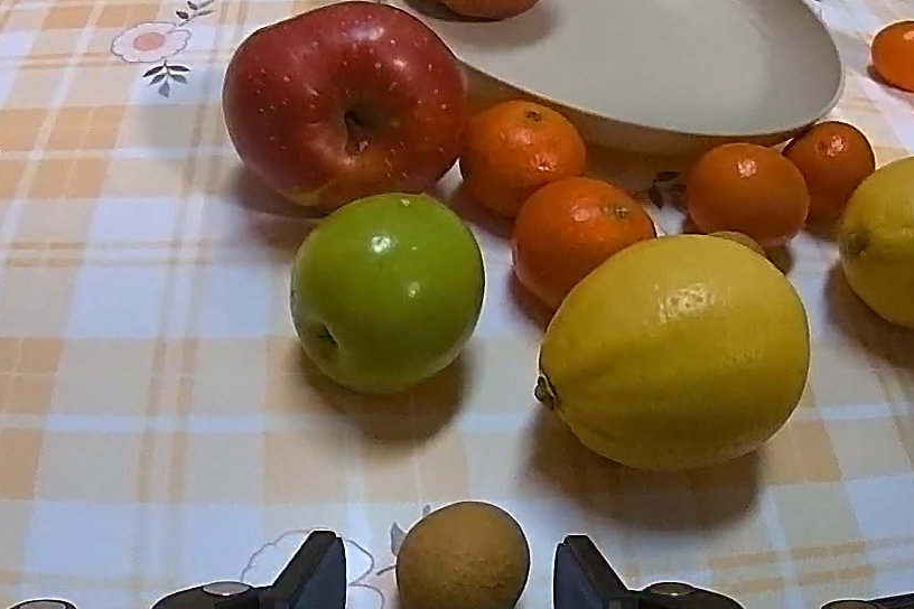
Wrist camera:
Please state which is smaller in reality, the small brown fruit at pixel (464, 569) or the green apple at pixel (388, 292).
the small brown fruit
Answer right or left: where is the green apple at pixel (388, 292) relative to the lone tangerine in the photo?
left
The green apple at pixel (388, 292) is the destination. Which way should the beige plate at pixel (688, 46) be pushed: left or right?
left
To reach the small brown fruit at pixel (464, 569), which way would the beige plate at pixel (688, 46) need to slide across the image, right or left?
left
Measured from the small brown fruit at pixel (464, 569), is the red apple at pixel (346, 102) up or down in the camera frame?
up
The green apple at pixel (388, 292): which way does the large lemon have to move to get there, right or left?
left
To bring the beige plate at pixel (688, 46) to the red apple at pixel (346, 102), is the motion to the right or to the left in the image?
left
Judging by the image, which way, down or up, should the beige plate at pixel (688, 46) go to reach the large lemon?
down
